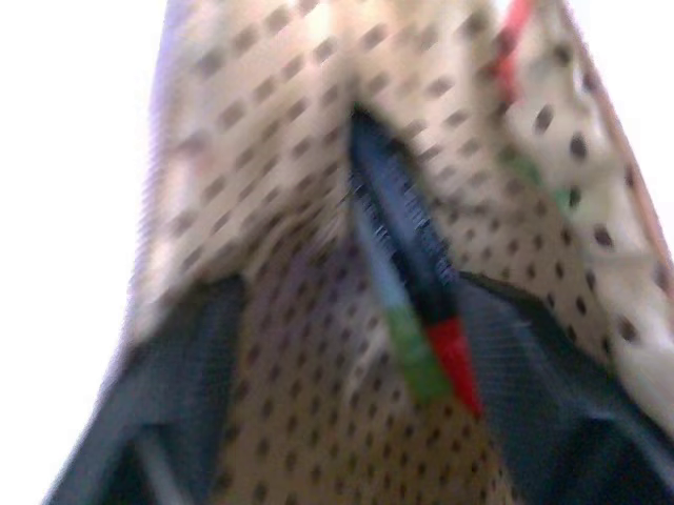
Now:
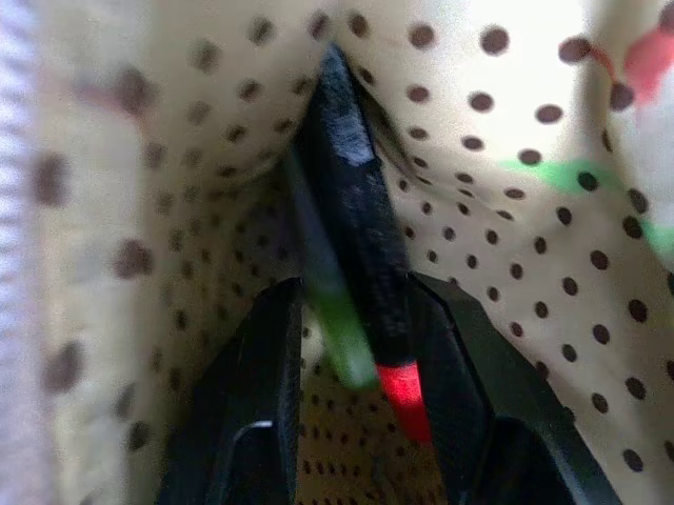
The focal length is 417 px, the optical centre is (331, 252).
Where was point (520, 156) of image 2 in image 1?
[510, 217]
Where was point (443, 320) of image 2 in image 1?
on the gripper
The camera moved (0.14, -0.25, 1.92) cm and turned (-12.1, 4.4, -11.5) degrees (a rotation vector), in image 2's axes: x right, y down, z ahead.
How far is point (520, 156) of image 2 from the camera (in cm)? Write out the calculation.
In image 1: (510, 217)
Lens distortion: small
Corrected for the turn = (510, 217) rotated by (12.1, -4.4, 11.5) degrees = (490, 162)
Shift in x = 490 - 520 = -30 px
Pixels from centre = 490 - 331 = 159 px
Depth = (focal length * move right - pixels from centre * move ahead) / shift = (417 * 0.14 - 159 * 1.92) / (-30) = (58.38 - 305.28) / (-30) = -246.9 / (-30) = 8.2 cm
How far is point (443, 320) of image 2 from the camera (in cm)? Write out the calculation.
In image 1: it moves with the camera, so can't triangulate
Depth by eye: about 7.5 cm
